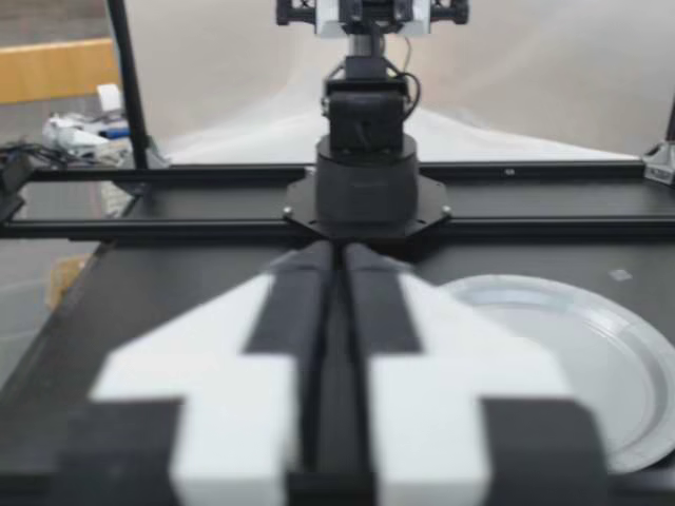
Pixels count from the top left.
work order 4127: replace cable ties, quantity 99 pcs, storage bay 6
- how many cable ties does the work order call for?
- 99 pcs
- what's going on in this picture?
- a blurry black and white gripper is held over a black work surface, with another robot arm mounted on a frame at the far side.
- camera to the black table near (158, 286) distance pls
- About 723 mm.
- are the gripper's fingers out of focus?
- yes, they look quite blurry up close.
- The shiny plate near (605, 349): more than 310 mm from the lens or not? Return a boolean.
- true
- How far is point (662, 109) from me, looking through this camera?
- That's 1080 mm.
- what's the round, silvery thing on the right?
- it looks like a shallow plate with a raised rim.
